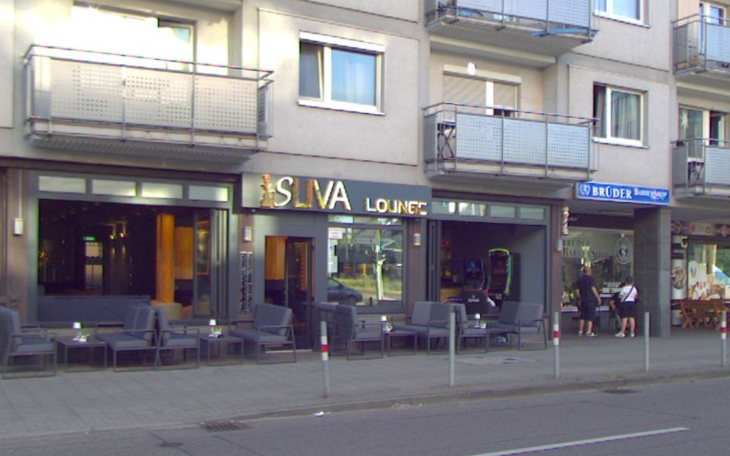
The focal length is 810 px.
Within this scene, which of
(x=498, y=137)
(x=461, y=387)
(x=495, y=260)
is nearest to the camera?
(x=461, y=387)

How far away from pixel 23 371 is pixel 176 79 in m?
4.87

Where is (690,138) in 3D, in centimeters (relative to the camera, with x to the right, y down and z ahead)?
(779, -204, 1961)

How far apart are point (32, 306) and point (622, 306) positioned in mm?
13664

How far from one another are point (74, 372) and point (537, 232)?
1091 cm

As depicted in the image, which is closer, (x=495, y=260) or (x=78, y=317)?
(x=78, y=317)

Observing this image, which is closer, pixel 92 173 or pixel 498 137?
pixel 92 173

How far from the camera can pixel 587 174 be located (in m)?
18.7

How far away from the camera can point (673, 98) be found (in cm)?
2116

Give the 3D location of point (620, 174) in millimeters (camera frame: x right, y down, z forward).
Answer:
(6029, -1189, 19229)

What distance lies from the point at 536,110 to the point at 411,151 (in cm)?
394

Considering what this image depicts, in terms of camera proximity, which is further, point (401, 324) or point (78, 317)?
point (401, 324)

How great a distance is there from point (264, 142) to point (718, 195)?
12.5 m

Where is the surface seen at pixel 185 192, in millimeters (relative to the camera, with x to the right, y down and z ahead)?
(-3145, -584, 14084)

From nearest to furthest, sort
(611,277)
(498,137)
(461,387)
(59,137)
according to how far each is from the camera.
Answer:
(461,387) < (59,137) < (498,137) < (611,277)

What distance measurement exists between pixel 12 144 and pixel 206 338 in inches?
174

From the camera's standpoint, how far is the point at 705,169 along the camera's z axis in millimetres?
19726

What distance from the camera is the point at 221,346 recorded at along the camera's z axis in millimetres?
14322

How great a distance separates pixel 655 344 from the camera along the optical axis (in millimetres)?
16520

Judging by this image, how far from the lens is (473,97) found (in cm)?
1789

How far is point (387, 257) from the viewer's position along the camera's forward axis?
16.5 m

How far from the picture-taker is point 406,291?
16239 millimetres

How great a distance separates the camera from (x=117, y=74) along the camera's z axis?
41.1 ft
